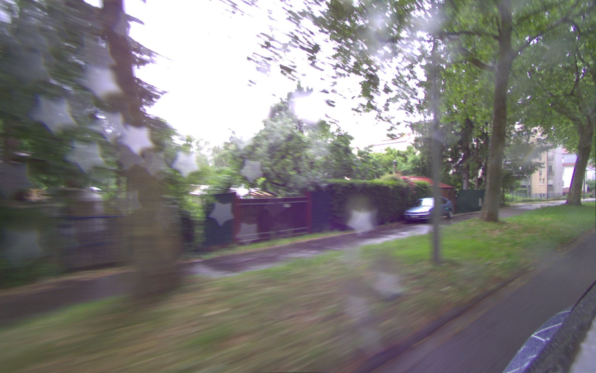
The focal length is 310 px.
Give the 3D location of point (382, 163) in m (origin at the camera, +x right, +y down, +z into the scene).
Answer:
(9.78, -2.08, 34.03)

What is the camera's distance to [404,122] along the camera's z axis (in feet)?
46.4

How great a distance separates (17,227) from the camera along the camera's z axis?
23.6 ft

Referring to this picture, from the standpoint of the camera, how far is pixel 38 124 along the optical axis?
5.37m

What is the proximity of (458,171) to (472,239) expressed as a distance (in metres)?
28.3

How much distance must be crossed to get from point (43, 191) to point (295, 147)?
11.0 metres

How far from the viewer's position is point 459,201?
24.1 m

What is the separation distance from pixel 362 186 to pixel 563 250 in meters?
9.67

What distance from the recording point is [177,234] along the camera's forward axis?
389 inches

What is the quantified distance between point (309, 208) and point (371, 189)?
14.1ft

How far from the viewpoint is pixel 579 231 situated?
947 cm

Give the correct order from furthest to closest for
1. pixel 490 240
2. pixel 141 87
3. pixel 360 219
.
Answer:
1. pixel 360 219
2. pixel 490 240
3. pixel 141 87

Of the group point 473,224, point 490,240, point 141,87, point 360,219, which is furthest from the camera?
point 360,219

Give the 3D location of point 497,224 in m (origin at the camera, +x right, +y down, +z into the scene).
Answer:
(6.75, 1.31, 10.20)

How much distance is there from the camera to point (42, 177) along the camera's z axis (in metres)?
7.41

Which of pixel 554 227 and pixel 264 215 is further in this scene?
pixel 264 215

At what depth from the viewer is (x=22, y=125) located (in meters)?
7.27

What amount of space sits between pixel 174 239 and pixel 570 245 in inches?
434

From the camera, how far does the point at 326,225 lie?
15.0 meters

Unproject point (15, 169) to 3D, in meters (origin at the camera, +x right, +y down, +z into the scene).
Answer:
(-9.55, -0.45, 10.55)

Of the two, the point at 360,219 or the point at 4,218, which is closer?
the point at 4,218

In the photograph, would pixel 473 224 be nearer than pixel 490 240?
No

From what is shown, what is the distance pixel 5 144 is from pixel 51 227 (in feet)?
15.6
